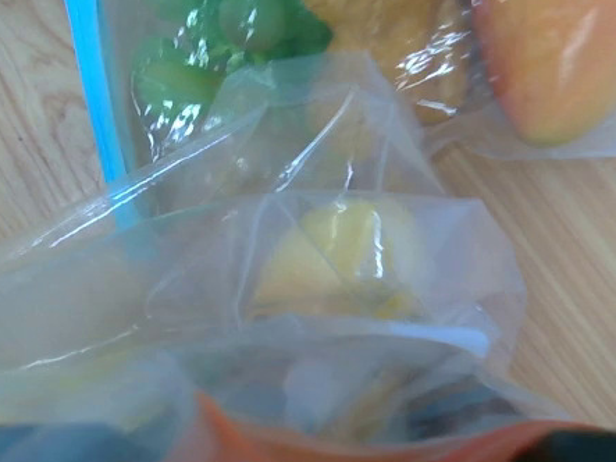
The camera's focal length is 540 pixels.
<question>Looking at a see-through print of this image from behind, is the yellow fruit seen at (333, 252) to the right or left of the peach-coloured fruit seen at (576, 24)?</question>
<answer>right</answer>
<question>Does the yellow fruit seen at (333, 252) sit sideways between the peach-coloured fruit seen at (576, 24) and the image's right edge?</question>
<answer>no</answer>
